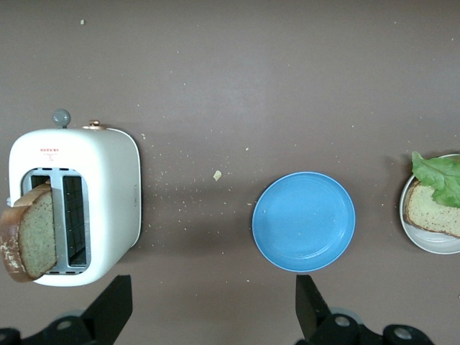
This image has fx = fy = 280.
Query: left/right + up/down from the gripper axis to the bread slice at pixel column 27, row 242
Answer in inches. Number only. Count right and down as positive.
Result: (-9.0, 1.2)
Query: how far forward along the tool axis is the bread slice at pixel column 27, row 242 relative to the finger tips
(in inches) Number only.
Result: 6.2
